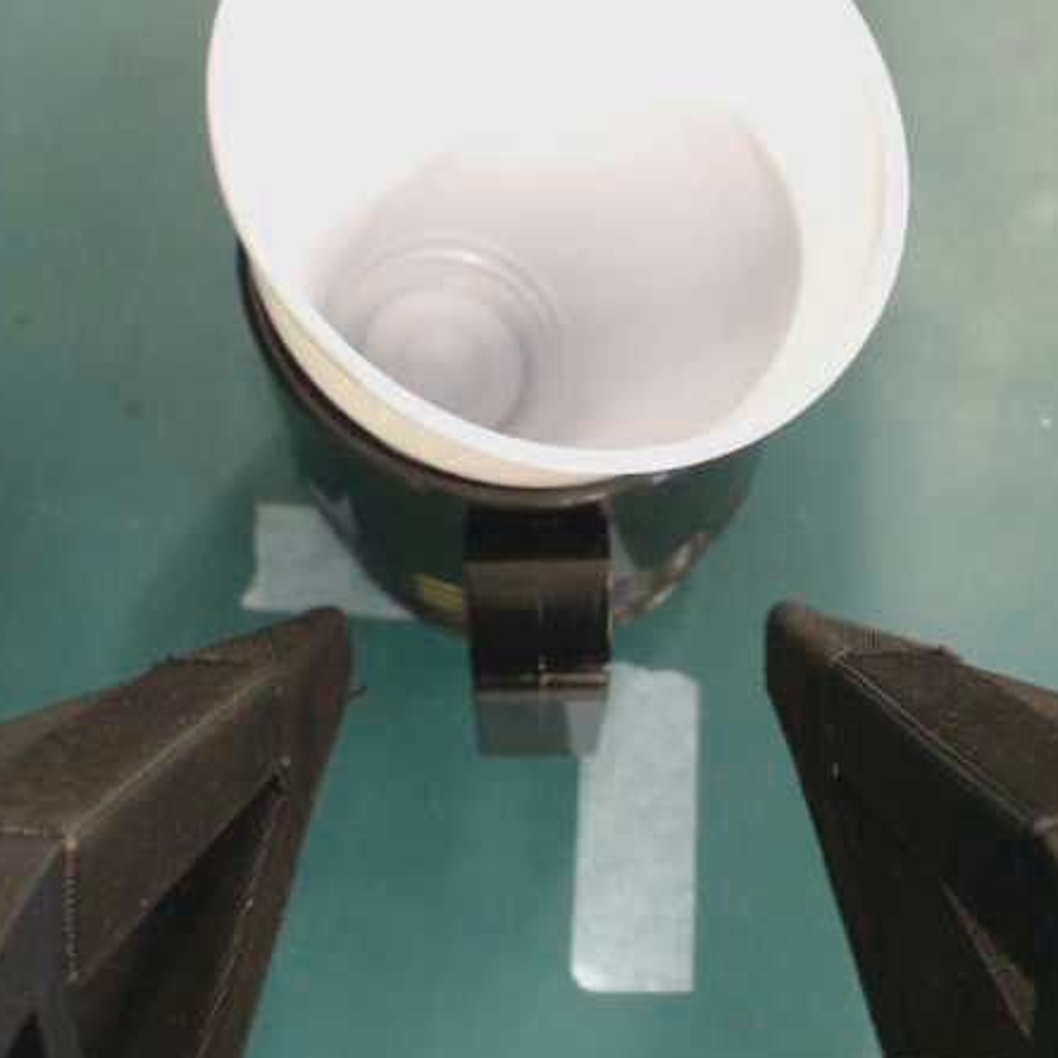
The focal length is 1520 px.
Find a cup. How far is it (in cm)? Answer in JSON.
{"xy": [570, 244], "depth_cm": 22.3}
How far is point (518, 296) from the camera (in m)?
0.23
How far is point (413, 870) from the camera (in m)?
0.23
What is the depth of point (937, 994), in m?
0.12
